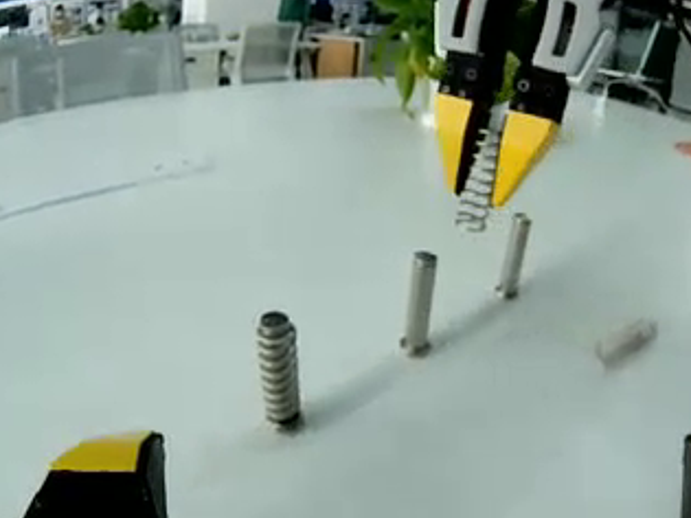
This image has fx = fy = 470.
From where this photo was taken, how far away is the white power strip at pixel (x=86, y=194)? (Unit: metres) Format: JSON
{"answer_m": 0.432}
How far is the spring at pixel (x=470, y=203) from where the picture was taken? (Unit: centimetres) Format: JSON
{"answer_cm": 21.6}
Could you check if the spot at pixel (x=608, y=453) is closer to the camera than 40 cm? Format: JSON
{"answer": true}
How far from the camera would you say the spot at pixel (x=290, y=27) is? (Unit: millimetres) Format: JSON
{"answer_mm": 3085}
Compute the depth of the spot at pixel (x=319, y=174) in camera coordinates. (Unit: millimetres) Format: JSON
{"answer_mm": 502}
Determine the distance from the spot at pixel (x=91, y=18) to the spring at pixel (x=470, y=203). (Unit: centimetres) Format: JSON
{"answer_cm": 607.6}
